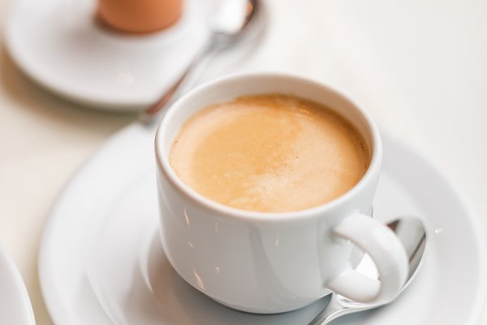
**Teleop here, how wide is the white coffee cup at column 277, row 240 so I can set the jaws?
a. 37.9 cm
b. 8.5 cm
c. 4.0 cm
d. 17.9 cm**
b

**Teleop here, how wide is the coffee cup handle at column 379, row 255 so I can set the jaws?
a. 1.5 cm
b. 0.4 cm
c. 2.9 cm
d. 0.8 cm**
c

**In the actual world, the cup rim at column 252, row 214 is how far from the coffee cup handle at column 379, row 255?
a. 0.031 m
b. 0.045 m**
b

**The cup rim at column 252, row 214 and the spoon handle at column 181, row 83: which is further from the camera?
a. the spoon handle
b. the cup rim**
a

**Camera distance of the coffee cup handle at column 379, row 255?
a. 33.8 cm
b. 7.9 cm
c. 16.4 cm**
a

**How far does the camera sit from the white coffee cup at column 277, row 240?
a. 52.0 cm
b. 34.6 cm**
b

